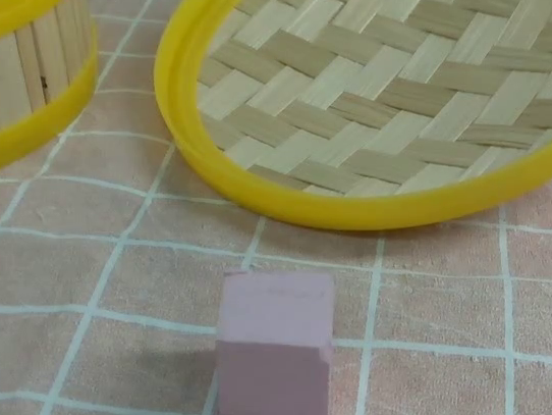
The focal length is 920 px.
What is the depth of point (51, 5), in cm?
37.9
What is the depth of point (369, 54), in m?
0.43
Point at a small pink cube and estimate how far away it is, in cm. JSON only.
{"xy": [279, 304], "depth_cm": 27.5}
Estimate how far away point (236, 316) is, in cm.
27.0
